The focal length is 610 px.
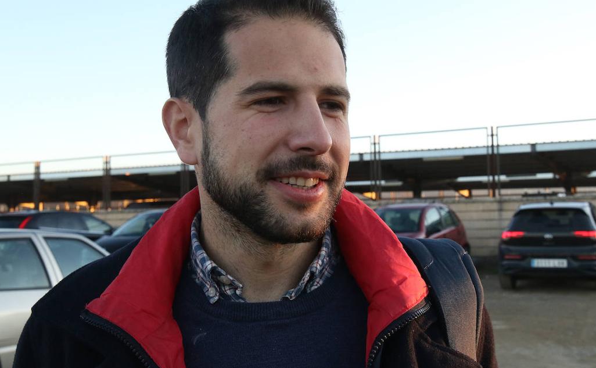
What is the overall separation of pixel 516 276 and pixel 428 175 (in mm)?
15273

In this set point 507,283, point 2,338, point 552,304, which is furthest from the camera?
point 507,283

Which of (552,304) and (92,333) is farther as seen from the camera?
(552,304)

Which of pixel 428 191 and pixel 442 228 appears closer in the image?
pixel 442 228

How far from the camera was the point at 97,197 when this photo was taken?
25965mm

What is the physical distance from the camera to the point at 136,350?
4.98 feet

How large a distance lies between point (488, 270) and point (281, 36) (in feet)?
47.0

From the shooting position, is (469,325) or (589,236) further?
(589,236)

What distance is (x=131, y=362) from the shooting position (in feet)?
5.00

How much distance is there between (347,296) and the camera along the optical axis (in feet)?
5.65

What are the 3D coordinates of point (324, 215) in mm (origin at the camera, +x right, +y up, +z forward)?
(73, -86, 1680)

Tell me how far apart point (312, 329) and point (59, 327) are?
666 millimetres

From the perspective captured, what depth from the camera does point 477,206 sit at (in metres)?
15.7

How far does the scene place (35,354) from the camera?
1628mm

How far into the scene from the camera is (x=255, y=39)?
1.73 m

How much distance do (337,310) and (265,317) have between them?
0.67 feet

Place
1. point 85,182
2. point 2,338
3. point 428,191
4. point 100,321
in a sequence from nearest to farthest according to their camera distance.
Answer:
point 100,321, point 2,338, point 85,182, point 428,191

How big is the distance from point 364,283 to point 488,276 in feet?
42.5

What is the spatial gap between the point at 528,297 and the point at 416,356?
952 centimetres

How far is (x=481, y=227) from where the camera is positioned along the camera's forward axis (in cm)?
1555

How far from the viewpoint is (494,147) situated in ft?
56.1

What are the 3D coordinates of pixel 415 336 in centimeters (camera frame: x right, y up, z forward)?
(30, -39, 156)

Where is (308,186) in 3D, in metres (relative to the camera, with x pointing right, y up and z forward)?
(0.03, -0.01, 1.66)
